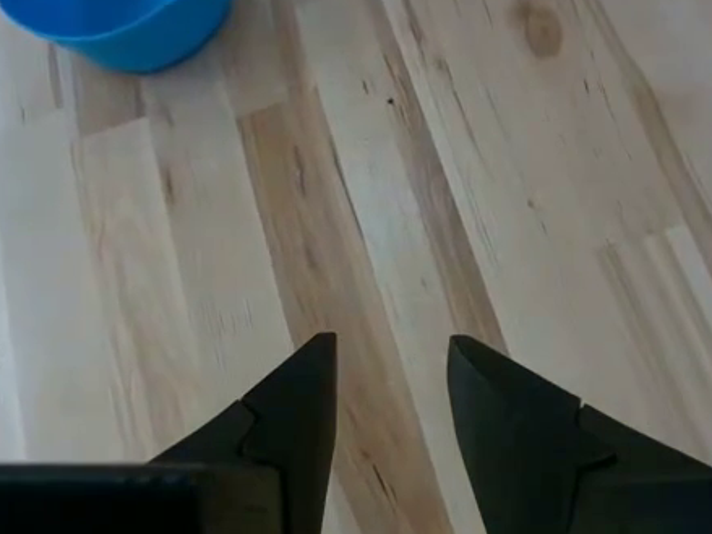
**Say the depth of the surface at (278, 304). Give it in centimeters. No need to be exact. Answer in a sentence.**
The estimated depth of the surface at (278, 304) from the camera is 24 centimeters.

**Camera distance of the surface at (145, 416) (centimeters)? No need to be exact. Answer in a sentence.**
Along the camera's viewing axis, the surface at (145, 416) is 24 centimeters out.

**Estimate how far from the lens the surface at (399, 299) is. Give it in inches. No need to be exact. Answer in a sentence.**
The surface at (399, 299) sits 9 inches from the camera.

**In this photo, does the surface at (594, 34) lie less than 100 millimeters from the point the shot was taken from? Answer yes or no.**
No.

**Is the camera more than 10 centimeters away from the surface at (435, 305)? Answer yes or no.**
Yes.

